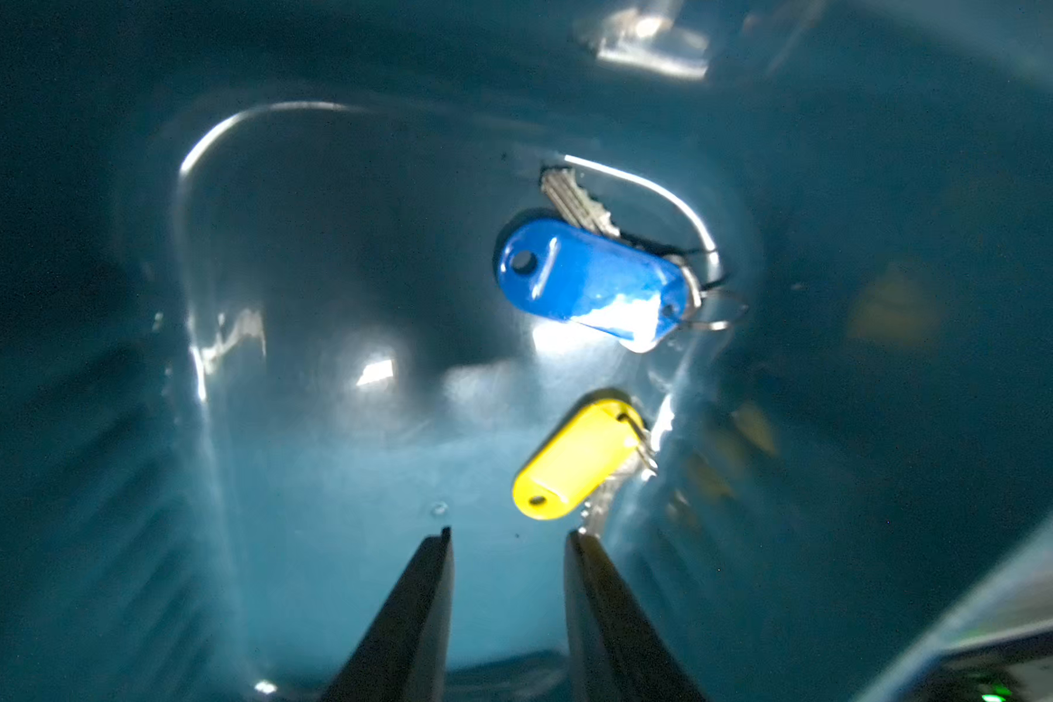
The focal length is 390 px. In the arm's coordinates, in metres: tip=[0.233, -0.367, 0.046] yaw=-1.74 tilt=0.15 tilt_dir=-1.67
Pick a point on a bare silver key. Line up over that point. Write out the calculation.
Bare silver key: pixel (571, 198)
Going straight down, the gripper lands at: (484, 465)
Offset right in the picture ≈ 0.020 m
Offset up in the picture ≈ 0.075 m
Picture right, in the arm's axes = (cos(yaw), sin(yaw)) = (cos(-1.74), sin(-1.74)) = (-0.168, -0.986)
Picture up, in the arm's axes = (-sin(yaw), cos(yaw)) = (0.986, -0.168)
Move = offset right · picture right + offset up · picture up = 0.020 · (-0.168, -0.986) + 0.075 · (0.986, -0.168) = (0.071, -0.032) m
New position = tip + move = (0.233, -0.367) + (0.071, -0.032) = (0.304, -0.399) m
Length of the move = √(0.071² + (-0.032)²) = 0.078 m
Lined up before the move (within 0.02 m)? 0.078 ≥ 0.02, so no
